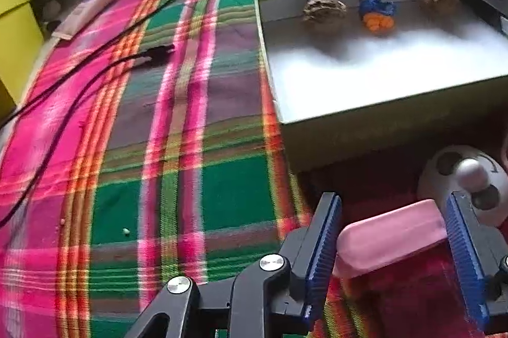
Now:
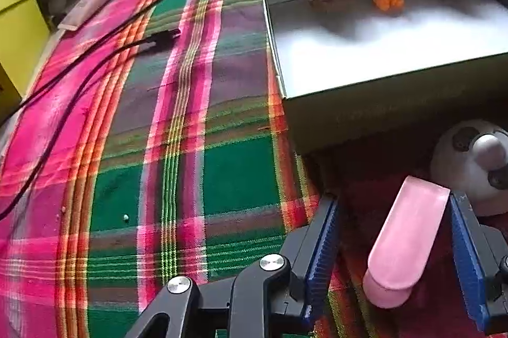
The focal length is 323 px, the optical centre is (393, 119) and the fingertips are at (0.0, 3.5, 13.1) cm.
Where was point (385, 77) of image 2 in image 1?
[376, 103]
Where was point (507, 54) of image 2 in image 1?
[492, 79]
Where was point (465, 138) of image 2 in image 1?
[449, 163]
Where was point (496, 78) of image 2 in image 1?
[480, 101]
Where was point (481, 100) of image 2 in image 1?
[466, 123]
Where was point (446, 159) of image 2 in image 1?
[431, 182]
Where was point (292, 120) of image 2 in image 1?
[287, 141]
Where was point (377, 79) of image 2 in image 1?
[369, 105]
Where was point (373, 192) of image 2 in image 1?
[364, 211]
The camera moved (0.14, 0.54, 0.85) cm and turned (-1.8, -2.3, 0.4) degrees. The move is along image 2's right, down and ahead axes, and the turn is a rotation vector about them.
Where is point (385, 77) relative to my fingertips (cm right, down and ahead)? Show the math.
Match in image 1: (376, 103)
Lens distortion: small
Corrected for the turn = (376, 103) rotated by (1.8, 2.3, -0.4) degrees = (389, 93)
Parallax in y = 93 - 77 = 16 px
Pixels from centre = 93 - 119 = -26 px
Depth = (focal length × move down - pixels from centre × move ahead) / parallax = (323 × 0.54 - (-26) × 0.85) / 16 = (174.42 - (-22.1)) / 16 = 196.52 / 16 = 12.3 cm
Right of the camera = (x - centre x) × depth / focal length = (385 - 393) × 12.3 / 323 = -0.3 cm
Down from the camera = (y - centre y) × depth / focal length = (77 - 119) × 12.3 / 323 = -1.6 cm
From the fingertips = (right, down, depth) - fingertips = (-0.3, -1.6, 12.3) - (0.0, 3.5, 13.1) = (-0.3, -5.1, -0.8) cm
If I closed now, would that point be between the fingertips? no
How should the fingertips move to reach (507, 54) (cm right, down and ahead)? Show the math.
Match in image 1: (492, 79)
Lens distortion: too large to triangulate
Depth by eye ≈ 14.1 cm
Right of the camera ≈ 5.3 cm
Down from the camera ≈ -3.0 cm
From the fingertips = (right, down, depth) - fingertips = (5.3, -3.0, 14.1) - (0.0, 3.5, 13.1) = (5.3, -6.5, 1.0) cm
If I closed now, would that point be between the fingertips? no
